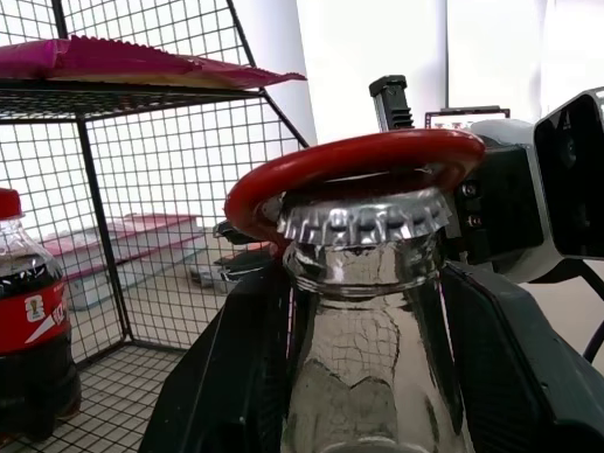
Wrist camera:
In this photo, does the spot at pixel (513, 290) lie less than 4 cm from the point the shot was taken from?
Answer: No
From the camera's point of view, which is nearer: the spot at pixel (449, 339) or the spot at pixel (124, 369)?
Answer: spot at pixel (449, 339)
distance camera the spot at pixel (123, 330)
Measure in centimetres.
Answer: 45.7
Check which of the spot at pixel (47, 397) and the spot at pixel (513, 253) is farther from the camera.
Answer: spot at pixel (47, 397)
